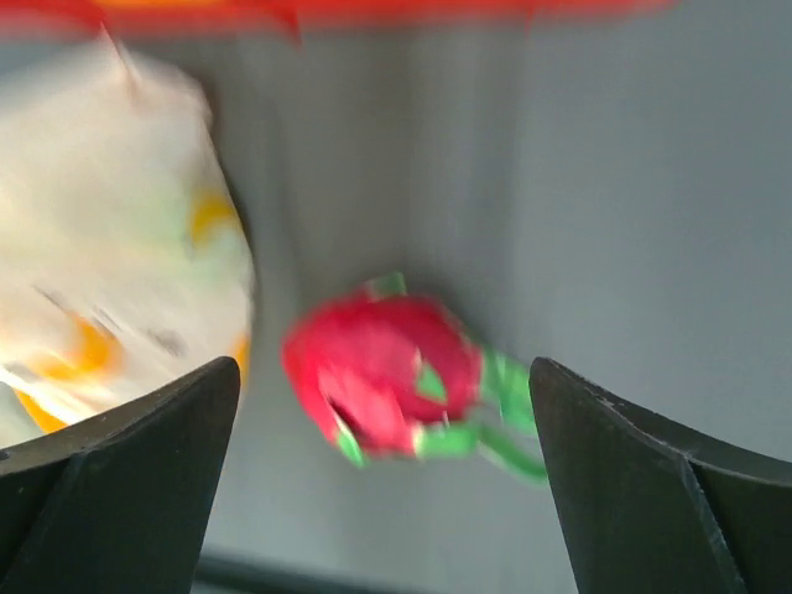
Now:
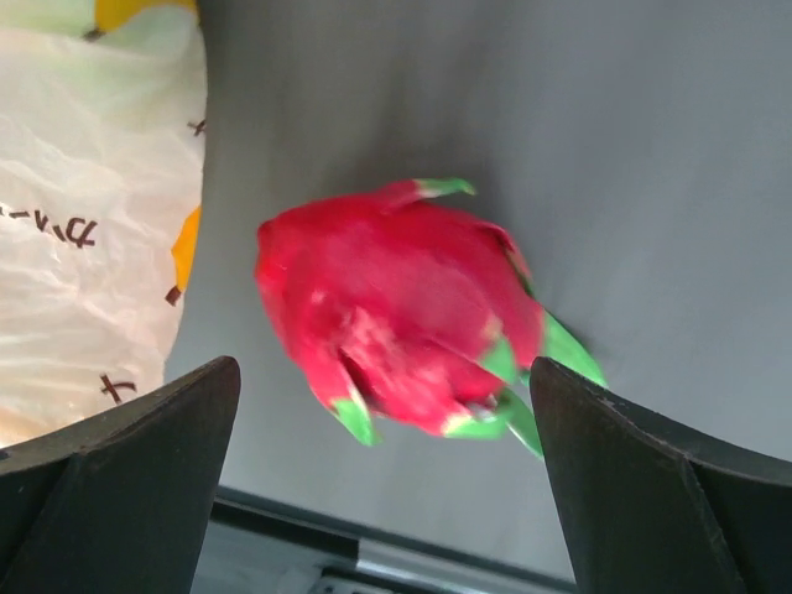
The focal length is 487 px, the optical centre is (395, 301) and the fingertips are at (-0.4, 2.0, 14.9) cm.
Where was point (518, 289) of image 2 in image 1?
[450, 338]
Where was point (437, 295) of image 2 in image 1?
[383, 352]
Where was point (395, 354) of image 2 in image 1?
[359, 395]
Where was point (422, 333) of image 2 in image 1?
[375, 378]
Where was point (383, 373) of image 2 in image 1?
[356, 406]
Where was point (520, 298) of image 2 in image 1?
[452, 344]
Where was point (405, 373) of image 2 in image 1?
[368, 407]
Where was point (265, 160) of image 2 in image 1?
[292, 305]
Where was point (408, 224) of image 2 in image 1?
[365, 312]
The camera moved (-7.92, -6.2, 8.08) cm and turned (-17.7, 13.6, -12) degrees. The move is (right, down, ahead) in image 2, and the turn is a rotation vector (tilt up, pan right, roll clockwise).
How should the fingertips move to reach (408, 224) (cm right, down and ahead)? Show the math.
Match in image 1: (365, 312)
Lens distortion: small
Without the rotation = (365, 312) rotated by (17.7, -13.6, 12) degrees = (256, 135)
Parallax in x = 256 - 408 = -152 px
Pixels from centre = 256 - 395 = -139 px
Depth = (focal length · move right - pixels from centre · move ahead) / parallax = (487 · (-7.92) - (-139) · 8.08) / (-152) = (-3857.04 - (-1123.12)) / (-152) = -2733.92 / (-152) = 18.0 cm
Right of the camera = (x - centre x) · depth / focal length = (408 - 395) · 18.0 / 487 = 0.5 cm
Down from the camera = (y - centre y) · depth / focal length = (224 - 301) · 18.0 / 487 = -2.8 cm
From the fingertips = (right, down, depth) - fingertips = (0.5, -2.8, 18.0) - (-0.4, 2.0, 14.9) = (0.9, -4.8, 3.1) cm
Between the fingers? no
